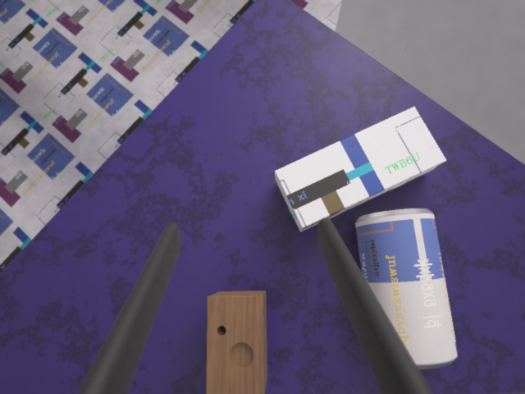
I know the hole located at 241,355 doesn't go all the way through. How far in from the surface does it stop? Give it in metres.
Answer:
~0.003 m
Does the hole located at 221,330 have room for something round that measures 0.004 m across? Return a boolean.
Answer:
true
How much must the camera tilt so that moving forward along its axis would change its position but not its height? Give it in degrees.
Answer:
~79 degrees
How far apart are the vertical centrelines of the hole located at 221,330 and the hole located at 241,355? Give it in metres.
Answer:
~0.024 m
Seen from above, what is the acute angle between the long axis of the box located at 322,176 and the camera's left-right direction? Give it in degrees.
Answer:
~25 degrees
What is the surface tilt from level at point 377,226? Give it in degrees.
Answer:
~40 degrees
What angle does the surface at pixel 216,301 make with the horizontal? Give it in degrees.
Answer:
~2 degrees
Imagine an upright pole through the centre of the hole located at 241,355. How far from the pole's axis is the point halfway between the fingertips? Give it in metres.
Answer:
~0.084 m
